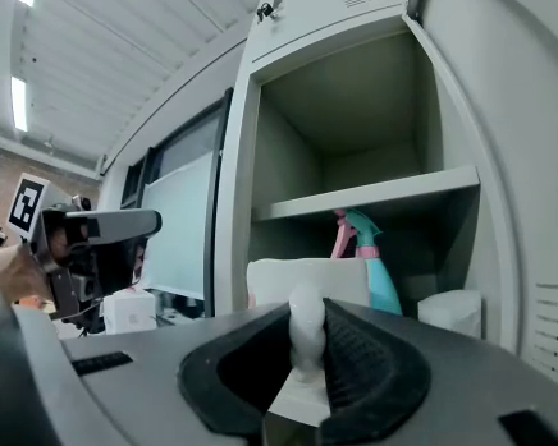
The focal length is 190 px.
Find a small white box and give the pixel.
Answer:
(452,311)

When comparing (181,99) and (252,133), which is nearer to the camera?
(252,133)

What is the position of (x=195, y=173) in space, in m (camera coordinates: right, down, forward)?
(-0.808, -0.461, 1.761)

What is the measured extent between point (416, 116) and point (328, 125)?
217 mm

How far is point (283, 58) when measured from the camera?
9.09 inches

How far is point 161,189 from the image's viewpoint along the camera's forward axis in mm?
2175

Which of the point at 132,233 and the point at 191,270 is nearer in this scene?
the point at 132,233

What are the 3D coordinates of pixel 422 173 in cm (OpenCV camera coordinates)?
(36.9, -12.5, 40.2)

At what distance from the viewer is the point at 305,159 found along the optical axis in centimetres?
47.7

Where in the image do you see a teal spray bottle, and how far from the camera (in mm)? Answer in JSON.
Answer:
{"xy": [379, 280], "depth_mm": 203}

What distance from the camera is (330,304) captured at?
103 millimetres

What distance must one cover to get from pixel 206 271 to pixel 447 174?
54.58 inches

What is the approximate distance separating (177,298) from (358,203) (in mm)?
2691

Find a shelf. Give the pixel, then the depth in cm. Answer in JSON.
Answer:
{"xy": [365, 193], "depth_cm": 19.2}

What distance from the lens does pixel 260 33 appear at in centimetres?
28.1

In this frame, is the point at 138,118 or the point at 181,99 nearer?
the point at 181,99

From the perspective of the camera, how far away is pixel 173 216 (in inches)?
73.58

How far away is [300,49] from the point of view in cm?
21.4

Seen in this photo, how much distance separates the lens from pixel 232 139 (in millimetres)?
249

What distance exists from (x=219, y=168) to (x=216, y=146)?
0.668ft
